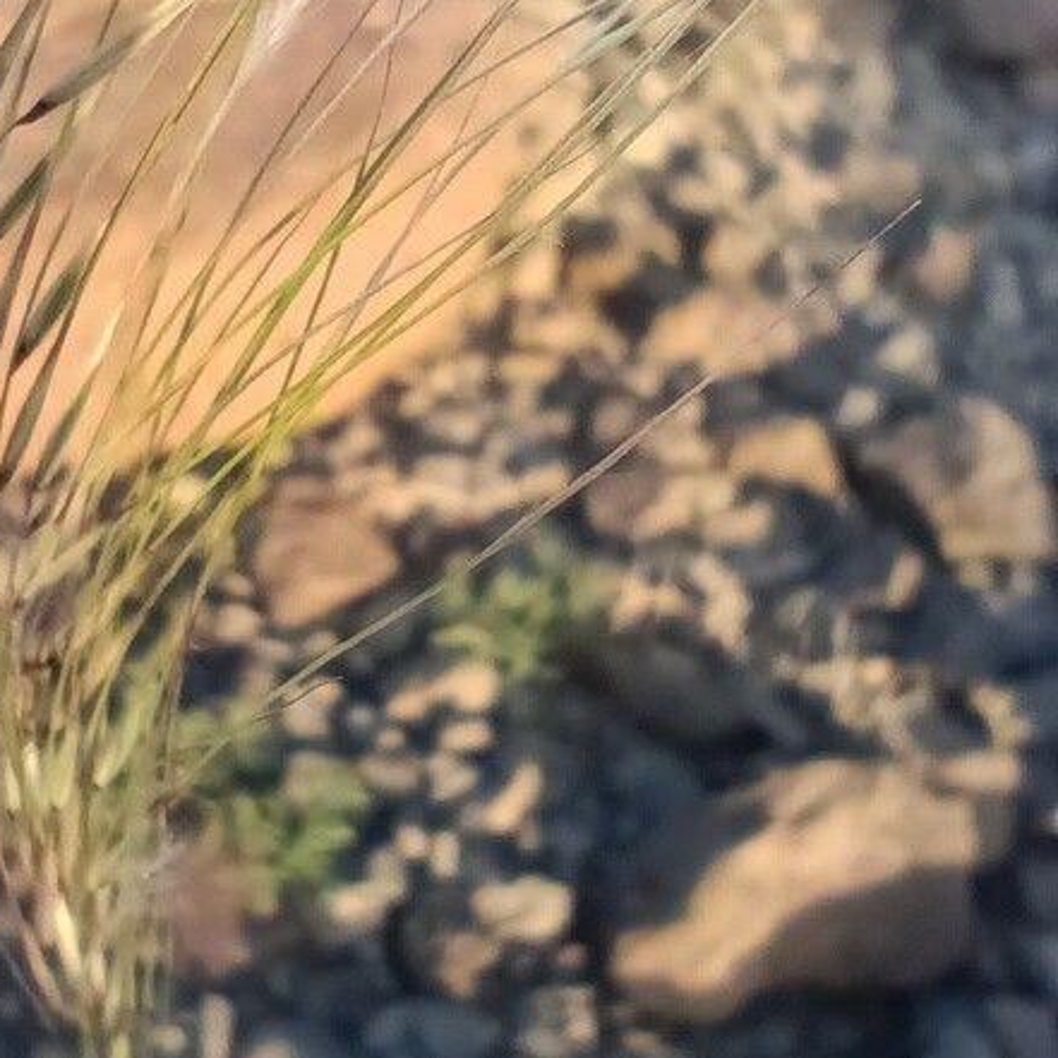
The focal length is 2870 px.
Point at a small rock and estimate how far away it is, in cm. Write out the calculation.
Pixel: (800, 891)
Edges: (617, 944), (982, 838)
Apparent span = √((982 − 617)² + (944 − 838)²) = 380 px
Physical span ≈ 8.1 cm
Distance from the camera = focal length × physical span / apparent span = 2870 × 8.1 / 380 = 61.2 cm
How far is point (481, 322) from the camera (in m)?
0.72
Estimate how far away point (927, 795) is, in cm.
62.2
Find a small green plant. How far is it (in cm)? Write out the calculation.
Pixel: (274, 807)
Edges: (197, 711), (329, 884)
Apparent span = √((329 − 197)² + (884 − 711)²) = 218 px
Physical span ≈ 4.7 cm
Distance from the camera = focal length × physical span / apparent span = 2870 × 4.7 / 218 = 61.9 cm
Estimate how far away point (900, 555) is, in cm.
68.2
